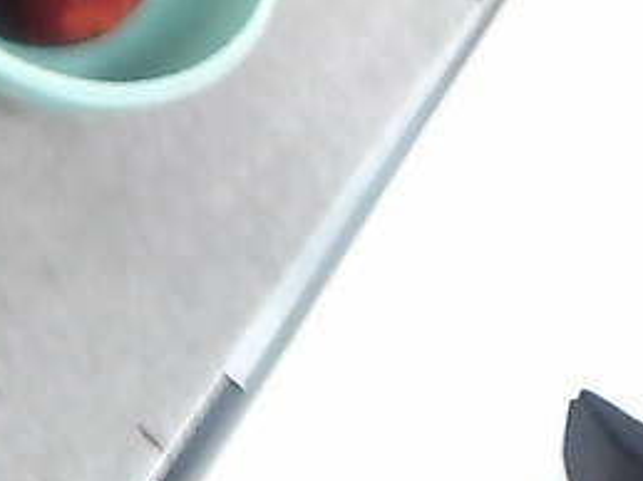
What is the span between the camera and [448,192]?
0.404 metres

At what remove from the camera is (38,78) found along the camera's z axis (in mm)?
290

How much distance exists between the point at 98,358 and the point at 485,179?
0.535ft

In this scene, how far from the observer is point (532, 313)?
0.407 metres

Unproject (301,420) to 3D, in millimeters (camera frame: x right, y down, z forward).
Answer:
(-6, 55, 350)

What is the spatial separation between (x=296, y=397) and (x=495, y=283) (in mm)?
91

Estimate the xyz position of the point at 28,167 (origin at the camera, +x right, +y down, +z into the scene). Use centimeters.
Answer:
(-8.7, -2.2, 32.8)

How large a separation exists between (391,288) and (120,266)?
0.096 metres

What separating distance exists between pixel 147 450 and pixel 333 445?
6.2 centimetres

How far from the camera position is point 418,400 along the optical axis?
0.373m

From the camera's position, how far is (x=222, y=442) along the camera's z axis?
337mm

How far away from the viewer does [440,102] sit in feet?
1.359

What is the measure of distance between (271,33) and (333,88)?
29 mm

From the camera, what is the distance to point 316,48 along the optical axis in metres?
0.392

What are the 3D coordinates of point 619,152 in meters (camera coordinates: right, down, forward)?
(0.115, -0.035, 0.448)

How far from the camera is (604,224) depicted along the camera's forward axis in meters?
0.435

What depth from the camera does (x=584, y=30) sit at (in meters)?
0.458
